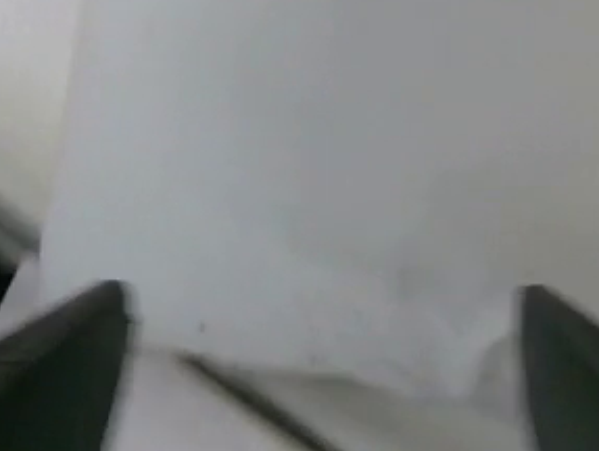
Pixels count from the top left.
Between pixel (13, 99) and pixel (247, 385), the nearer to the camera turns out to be pixel (247, 385).
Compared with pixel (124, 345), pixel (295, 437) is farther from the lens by 284 mm.
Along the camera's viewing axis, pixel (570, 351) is 110 mm out.
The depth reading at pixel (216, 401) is 457 mm.
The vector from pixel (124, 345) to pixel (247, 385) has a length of 306 mm.
